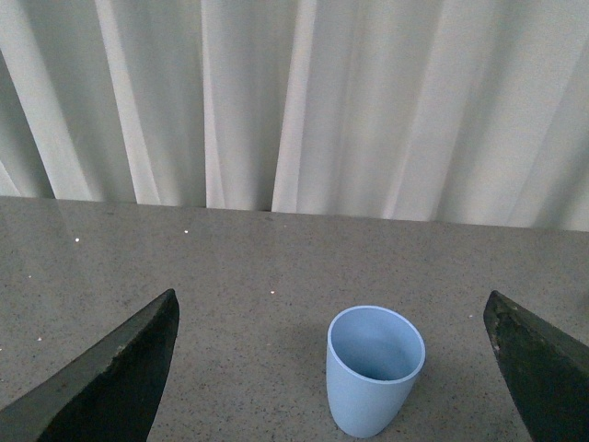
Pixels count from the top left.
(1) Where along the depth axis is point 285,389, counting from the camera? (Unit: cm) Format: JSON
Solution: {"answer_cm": 37}
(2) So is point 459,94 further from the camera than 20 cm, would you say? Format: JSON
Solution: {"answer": true}
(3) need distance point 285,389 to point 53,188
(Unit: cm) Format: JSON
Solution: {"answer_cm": 58}
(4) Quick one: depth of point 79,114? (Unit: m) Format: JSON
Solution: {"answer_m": 0.59}
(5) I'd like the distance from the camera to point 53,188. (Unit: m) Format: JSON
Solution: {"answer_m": 0.67}
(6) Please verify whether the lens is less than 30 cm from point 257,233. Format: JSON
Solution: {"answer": false}
